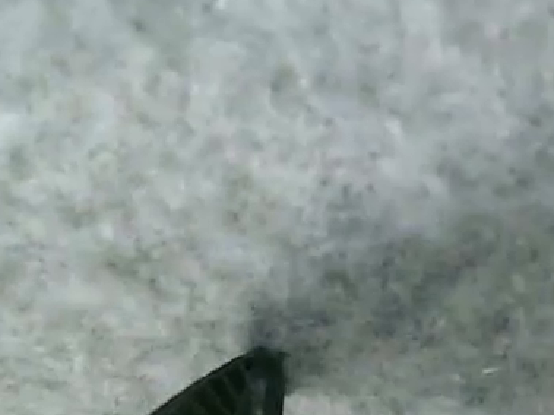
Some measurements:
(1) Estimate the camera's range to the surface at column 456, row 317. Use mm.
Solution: It's 101 mm away.
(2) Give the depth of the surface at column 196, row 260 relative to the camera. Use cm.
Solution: Around 10.2 cm.
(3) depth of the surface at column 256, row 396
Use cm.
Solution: Its depth is about 10.3 cm.
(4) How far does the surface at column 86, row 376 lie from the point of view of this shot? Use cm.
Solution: Depth: 11.8 cm.
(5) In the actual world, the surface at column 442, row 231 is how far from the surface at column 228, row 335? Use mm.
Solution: Close to 39 mm.
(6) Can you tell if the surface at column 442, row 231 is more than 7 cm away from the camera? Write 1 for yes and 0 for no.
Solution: 1
